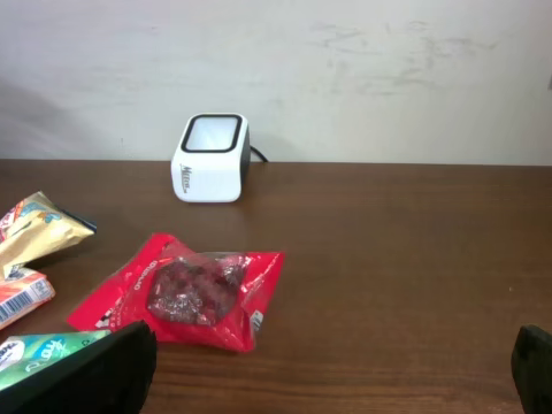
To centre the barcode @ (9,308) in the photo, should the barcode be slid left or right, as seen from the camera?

Right

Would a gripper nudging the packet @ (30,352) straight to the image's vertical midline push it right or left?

Right

